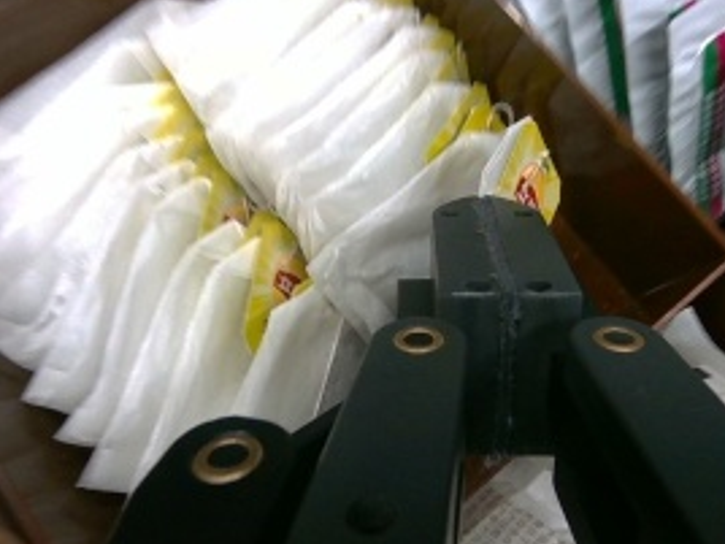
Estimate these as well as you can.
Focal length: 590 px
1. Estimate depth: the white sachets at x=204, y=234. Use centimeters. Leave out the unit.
13.2
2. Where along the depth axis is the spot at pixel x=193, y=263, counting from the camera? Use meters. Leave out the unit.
0.128
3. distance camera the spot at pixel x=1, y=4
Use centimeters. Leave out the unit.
12.0
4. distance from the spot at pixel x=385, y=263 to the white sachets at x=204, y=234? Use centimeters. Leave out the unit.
4.0
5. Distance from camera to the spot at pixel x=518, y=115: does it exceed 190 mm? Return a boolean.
false
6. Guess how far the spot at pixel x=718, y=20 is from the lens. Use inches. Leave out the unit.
4.3
